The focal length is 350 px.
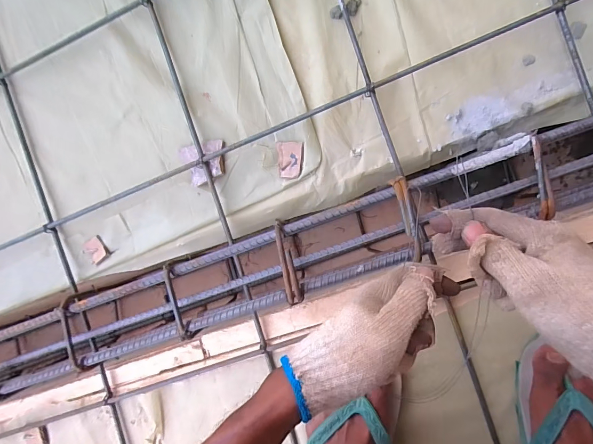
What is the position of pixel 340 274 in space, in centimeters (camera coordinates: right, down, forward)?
(5.2, 6.1, 40.2)

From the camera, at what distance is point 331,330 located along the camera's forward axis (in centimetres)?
26.7

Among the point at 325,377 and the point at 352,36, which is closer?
the point at 325,377

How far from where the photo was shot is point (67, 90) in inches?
20.28

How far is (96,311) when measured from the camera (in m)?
0.75

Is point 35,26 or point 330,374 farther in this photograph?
point 35,26

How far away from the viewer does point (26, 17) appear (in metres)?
0.52

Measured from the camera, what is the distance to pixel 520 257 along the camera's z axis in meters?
0.24

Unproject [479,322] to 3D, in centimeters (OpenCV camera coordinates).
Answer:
(21.9, 12.0, 40.1)

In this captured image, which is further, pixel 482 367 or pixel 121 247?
pixel 121 247

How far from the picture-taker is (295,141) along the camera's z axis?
45.5cm

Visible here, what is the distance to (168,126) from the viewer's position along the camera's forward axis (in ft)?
1.60

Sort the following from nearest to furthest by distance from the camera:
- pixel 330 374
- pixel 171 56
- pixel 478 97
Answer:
pixel 330 374 → pixel 478 97 → pixel 171 56

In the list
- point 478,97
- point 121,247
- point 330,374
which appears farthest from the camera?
point 121,247

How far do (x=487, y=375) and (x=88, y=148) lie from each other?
609 millimetres

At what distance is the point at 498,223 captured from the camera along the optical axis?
26.5cm

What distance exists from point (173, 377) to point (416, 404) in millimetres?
328

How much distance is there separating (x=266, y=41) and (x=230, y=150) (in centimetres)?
14.7

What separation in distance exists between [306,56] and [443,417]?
1.578 ft

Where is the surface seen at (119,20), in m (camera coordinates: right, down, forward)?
(-0.237, -0.273, 0.492)

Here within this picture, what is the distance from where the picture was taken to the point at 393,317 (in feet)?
0.86

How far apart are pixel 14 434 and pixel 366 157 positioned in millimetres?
644

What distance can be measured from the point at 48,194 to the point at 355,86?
18.27 inches
